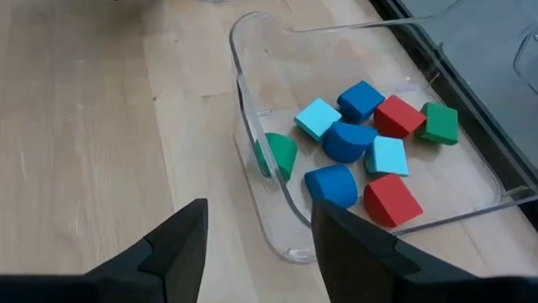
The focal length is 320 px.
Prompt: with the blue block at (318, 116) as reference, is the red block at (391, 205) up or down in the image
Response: down

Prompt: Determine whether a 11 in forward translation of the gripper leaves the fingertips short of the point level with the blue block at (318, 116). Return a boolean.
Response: False

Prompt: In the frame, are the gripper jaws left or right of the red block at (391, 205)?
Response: left

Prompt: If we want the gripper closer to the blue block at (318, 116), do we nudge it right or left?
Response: right

